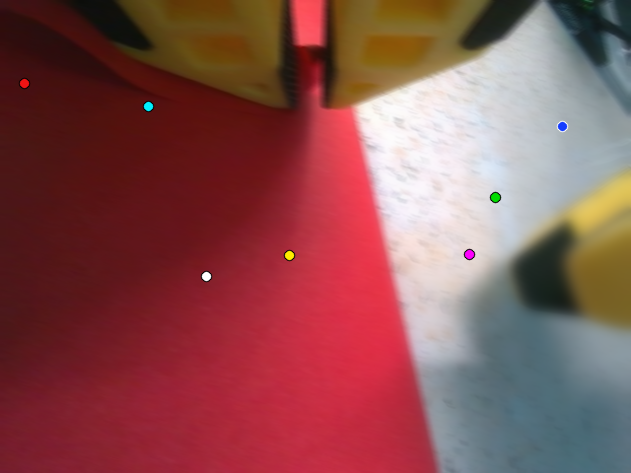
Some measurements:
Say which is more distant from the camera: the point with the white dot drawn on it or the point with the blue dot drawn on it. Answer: the point with the blue dot drawn on it
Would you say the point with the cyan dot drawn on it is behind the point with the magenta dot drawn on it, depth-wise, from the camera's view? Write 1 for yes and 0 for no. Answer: 0
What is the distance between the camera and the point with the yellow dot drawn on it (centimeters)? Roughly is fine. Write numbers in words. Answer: eight centimetres
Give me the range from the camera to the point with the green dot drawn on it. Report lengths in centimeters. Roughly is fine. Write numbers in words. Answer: sixteen centimetres
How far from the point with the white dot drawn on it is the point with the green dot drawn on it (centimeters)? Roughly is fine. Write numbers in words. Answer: thirteen centimetres
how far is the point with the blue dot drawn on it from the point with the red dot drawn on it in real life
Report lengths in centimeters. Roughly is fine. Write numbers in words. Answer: twenty-nine centimetres
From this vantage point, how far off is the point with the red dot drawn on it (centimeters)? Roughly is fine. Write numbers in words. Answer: six centimetres
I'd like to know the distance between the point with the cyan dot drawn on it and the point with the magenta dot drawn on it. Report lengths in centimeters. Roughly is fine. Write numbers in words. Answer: eleven centimetres
